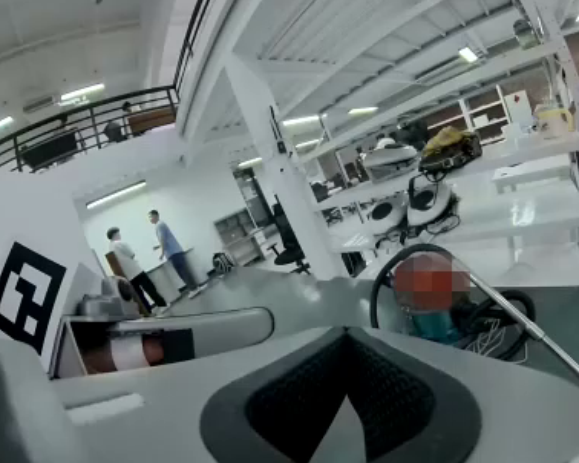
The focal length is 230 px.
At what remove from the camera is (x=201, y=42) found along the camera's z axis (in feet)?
6.397

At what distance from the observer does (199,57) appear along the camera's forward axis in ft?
6.894

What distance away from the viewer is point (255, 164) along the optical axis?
5.209 meters

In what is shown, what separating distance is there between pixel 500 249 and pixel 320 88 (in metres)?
1.910

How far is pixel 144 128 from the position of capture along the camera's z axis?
3.561 meters

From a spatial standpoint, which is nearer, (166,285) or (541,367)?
(541,367)

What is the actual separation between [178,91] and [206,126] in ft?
3.868

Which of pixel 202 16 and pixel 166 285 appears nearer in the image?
pixel 202 16

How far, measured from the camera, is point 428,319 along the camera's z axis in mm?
813

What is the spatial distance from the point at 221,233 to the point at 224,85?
3.174 meters

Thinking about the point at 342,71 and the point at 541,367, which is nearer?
the point at 541,367

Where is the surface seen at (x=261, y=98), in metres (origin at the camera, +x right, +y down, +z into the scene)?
(-0.298, -1.175, 1.926)

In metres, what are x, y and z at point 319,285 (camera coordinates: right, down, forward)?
(0.280, 0.536, 2.246)

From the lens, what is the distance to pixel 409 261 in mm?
930

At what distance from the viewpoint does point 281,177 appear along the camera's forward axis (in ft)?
6.617

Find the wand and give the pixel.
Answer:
(562, 356)

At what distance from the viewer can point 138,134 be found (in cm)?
356.4

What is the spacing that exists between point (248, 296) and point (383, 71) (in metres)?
2.792
